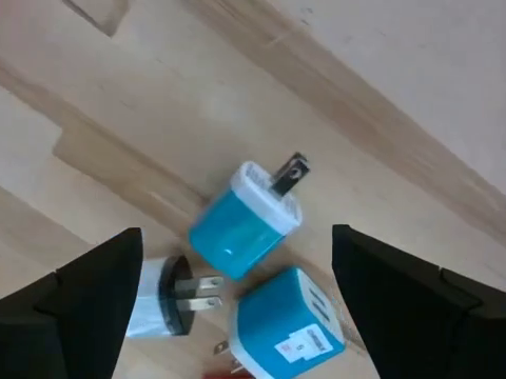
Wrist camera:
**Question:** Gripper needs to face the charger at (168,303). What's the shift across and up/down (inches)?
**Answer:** 1.1 inches left / 1.5 inches down

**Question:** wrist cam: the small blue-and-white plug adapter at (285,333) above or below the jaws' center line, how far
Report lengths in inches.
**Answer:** 1.7 inches down

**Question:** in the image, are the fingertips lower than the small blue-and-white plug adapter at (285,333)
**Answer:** No

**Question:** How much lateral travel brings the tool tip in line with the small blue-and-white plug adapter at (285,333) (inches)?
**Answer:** 0.7 inches right

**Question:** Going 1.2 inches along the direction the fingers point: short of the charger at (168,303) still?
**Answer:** No

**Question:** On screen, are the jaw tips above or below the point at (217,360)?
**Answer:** Above

